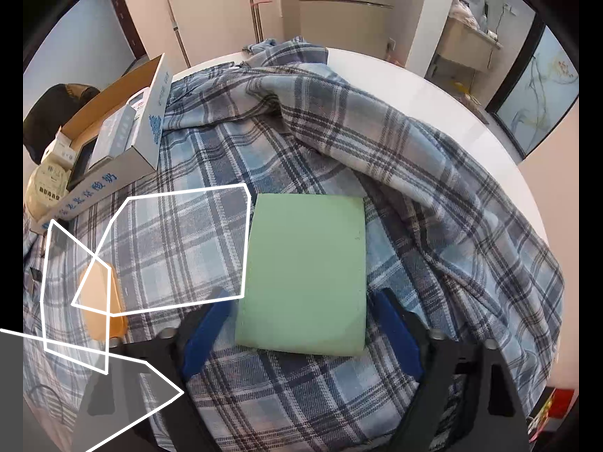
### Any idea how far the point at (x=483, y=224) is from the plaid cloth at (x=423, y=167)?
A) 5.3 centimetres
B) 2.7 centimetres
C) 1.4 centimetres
A

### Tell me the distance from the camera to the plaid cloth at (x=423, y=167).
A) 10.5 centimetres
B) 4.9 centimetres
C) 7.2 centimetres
A

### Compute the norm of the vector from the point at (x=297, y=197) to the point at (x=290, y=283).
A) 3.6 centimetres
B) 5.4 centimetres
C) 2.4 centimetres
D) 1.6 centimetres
B

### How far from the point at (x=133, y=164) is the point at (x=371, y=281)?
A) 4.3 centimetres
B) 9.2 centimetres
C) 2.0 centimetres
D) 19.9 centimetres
D

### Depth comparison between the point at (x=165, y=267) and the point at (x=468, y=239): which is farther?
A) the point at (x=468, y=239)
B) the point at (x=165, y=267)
B

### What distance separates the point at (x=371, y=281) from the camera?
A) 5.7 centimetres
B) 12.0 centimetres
B

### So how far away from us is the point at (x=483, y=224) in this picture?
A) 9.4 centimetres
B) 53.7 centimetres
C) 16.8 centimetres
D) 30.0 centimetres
A

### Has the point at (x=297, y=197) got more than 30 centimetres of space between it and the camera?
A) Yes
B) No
B

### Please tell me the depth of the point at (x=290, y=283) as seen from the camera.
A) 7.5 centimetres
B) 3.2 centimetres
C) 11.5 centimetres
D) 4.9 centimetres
C

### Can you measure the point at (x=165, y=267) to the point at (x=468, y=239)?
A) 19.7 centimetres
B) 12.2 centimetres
A

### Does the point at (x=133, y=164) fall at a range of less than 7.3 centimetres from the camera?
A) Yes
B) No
B

